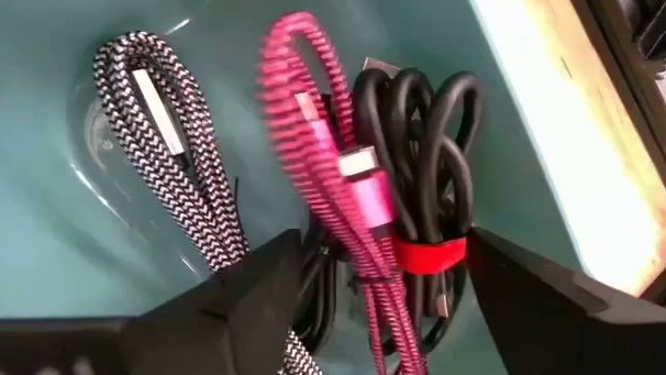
* **gripper aim correction toward the bin at (97,257) (cm):** left 10 and down 2
* **the bin at (97,257) depth from viewpoint (cm):** 13
